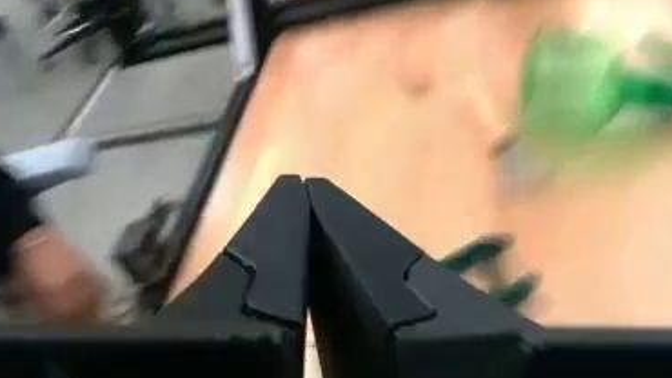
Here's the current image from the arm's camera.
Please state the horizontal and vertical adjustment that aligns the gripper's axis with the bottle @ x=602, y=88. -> 26.0 centimeters to the right / 9.1 centimeters down
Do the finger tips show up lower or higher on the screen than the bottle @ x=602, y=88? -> lower
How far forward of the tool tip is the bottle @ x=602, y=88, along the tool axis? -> 33.8 centimeters
